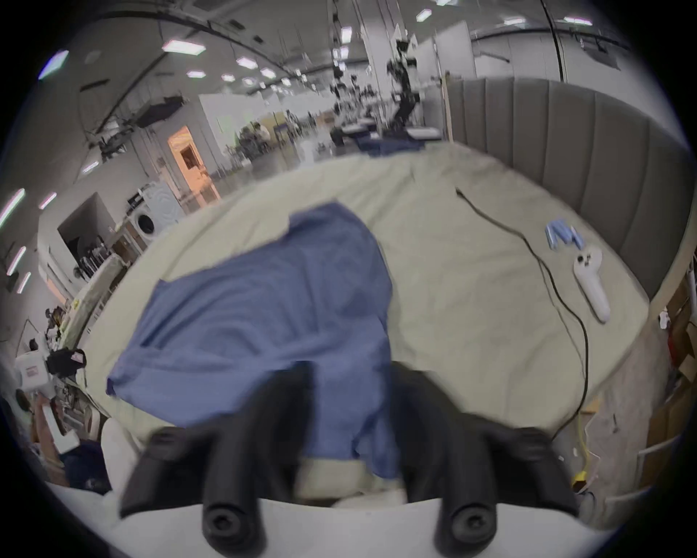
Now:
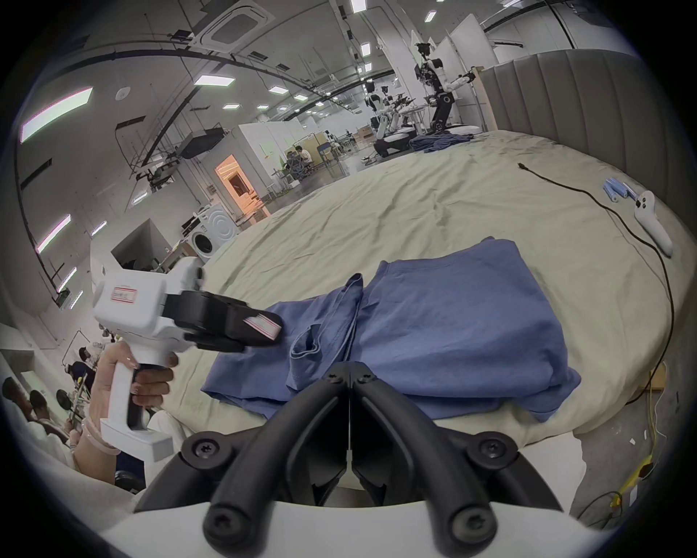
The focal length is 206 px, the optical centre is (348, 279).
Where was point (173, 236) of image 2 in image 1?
[118, 212]
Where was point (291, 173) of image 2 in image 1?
[243, 151]
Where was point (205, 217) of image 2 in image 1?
[149, 196]
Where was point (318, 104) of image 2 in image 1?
[285, 81]
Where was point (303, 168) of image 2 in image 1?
[256, 147]
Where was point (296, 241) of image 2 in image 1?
[222, 249]
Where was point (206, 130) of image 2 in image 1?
[165, 98]
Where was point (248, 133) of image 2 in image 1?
[207, 104]
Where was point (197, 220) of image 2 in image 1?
[141, 199]
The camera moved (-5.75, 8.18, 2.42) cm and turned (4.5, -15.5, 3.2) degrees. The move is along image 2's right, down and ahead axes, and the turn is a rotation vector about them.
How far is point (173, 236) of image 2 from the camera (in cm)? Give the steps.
Same point in image 1: (118, 212)
Lens distortion: too large to triangulate
Estimated depth ≈ 525.9 cm
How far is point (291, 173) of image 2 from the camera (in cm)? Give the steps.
Same point in image 1: (243, 151)
Lens distortion: too large to triangulate
Estimated depth ≈ 602.0 cm
